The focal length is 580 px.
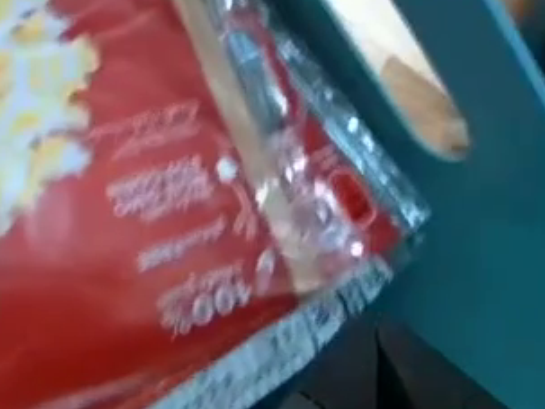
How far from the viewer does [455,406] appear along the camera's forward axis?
0.07 m

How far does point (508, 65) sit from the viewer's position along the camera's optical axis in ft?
0.35

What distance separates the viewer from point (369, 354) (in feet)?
0.28

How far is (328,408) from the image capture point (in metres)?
0.07

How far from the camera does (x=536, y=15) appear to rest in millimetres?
222

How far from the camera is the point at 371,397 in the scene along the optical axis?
0.237ft

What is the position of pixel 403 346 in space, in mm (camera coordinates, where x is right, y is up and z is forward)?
(20, -22, 87)

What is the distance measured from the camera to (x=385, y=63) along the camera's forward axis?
21.4cm

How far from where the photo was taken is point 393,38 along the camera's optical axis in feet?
0.71

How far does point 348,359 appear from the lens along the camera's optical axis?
0.08 m
